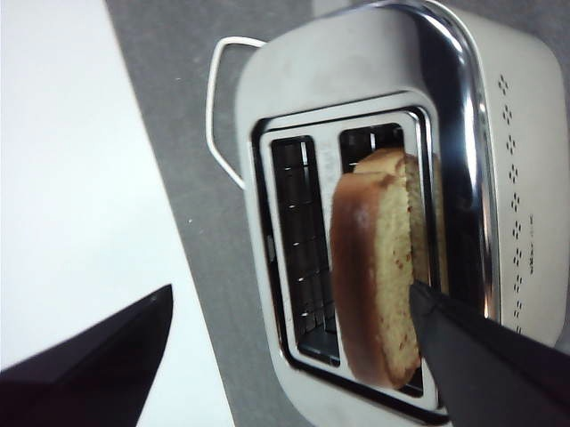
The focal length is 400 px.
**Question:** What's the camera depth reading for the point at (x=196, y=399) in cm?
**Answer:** 67.4 centimeters.

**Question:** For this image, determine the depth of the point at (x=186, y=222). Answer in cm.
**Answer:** 66.7 centimeters.

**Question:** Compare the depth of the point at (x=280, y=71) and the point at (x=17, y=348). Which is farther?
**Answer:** The point at (x=17, y=348).

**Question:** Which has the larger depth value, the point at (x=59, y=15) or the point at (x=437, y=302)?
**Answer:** The point at (x=59, y=15).

